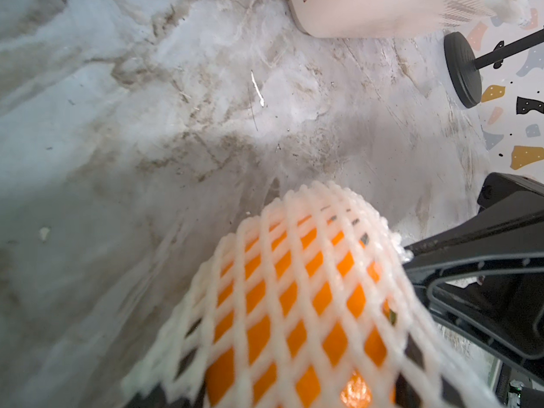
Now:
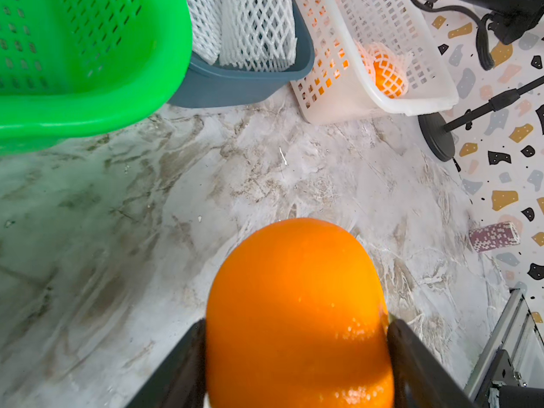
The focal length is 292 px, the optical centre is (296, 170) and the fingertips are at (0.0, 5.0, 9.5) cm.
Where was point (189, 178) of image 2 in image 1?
[14, 130]
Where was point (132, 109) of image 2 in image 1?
out of view
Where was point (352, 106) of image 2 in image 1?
out of view
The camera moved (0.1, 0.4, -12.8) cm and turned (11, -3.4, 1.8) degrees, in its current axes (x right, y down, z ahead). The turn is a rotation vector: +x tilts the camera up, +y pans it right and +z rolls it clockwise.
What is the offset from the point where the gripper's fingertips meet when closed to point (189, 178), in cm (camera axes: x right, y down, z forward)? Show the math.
Match in image 1: (14, 130)
Lens distortion: small
Corrected for the turn = (14, 130) rotated by (-11, 3.4, -1.8) degrees = (47, 195)
Disparity in x = 47 - 189 = -142 px
Pixels from centre = 47 - 296 = -249 px
Depth = (focal length * move right - pixels from centre * move ahead) / disparity = (292 * 0.1 - (-249) * (-12.8)) / (-142) = (29.2 - 3187.2) / (-142) = -3158 / (-142) = 22.2 cm
Right of the camera = (x - centre x) * depth / focal length = (189 - 296) * 22.2 / 292 = -8.1 cm
Down from the camera = (y - centre y) * depth / focal length = (178 - 170) * 22.2 / 292 = 0.6 cm
From the fingertips = (right, down, depth) - fingertips = (-8.1, 0.6, 22.2) - (0.0, 5.0, 9.5) = (-8.1, -4.4, 12.7) cm
Between the fingers? no
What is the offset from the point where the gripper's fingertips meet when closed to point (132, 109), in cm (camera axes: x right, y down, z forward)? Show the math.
Match in image 1: out of view, so can't triangulate
Estimated depth ≈ 11.5 cm
Right of the camera = (x - centre x) * depth / focal length = (132 - 296) * 11.5 / 292 = -6.5 cm
Down from the camera = (y - centre y) * depth / focal length = (109 - 170) * 11.5 / 292 = -2.4 cm
From the fingertips = (right, down, depth) - fingertips = (-6.5, -2.4, 11.5) - (0.0, 5.0, 9.5) = (-6.5, -7.4, 2.0) cm
Between the fingers? no
